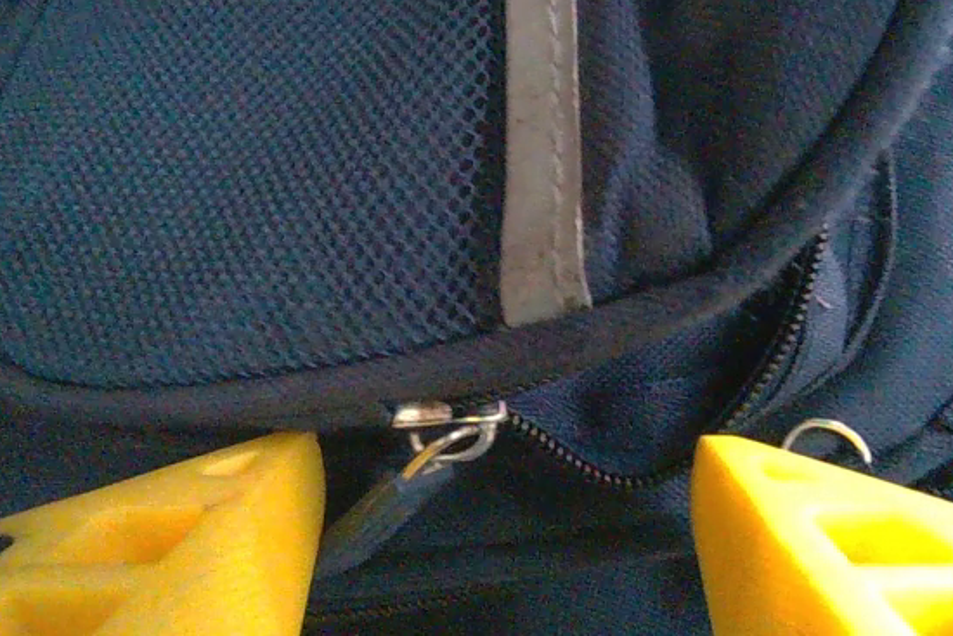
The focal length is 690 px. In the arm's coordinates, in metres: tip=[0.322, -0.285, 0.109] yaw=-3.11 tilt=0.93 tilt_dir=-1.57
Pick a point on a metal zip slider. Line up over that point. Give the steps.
Metal zip slider: at (340, 553)
Going straight down, the gripper lands at: (506, 477)
Gap right in the picture ≈ -0.022 m
Gap up in the picture ≈ -0.010 m
Picture right, in the arm's axes = (cos(yaw), sin(yaw)) = (cos(-3.11), sin(-3.11)) = (-1.000, -0.032)
Picture up, in the arm's axes = (-sin(yaw), cos(yaw)) = (0.032, -1.000)
Move = gap right · picture right + gap up · picture up = -0.022 · (-1.000, -0.032) + (-0.010) · (0.032, -1.000) = (0.022, 0.011) m
Target = tip + move = (0.322, -0.285) + (0.022, 0.011) = (0.344, -0.274) m
Distance to move = √(0.022² + 0.011²) = 0.025 m
Lined up already (within 0.02 m)? 0.025 ≥ 0.02, so no
